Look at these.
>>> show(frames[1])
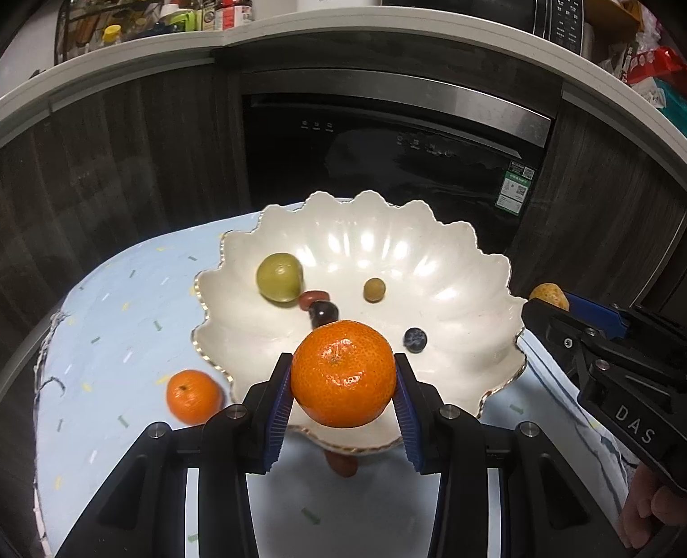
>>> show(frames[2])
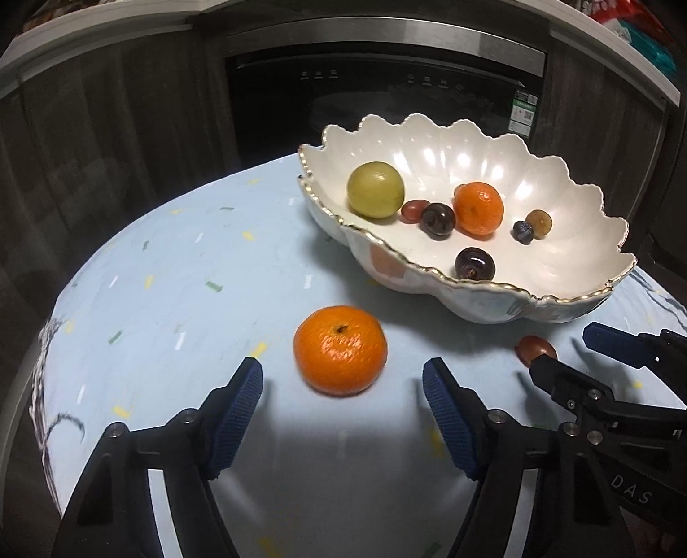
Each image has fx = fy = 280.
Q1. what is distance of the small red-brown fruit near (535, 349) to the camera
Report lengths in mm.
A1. approximately 134 millimetres

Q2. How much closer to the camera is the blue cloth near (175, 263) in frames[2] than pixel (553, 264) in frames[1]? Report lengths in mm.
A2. 178 millimetres

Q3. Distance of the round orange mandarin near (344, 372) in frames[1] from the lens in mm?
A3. approximately 93 millimetres

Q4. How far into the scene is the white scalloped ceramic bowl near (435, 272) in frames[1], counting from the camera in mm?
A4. approximately 297 millimetres

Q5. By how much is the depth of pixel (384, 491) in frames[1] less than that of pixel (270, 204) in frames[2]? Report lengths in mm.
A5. 114 millimetres

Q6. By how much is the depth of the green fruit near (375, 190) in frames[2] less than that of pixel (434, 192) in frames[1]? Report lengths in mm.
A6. 238 millimetres

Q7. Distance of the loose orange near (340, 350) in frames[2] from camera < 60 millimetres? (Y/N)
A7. N

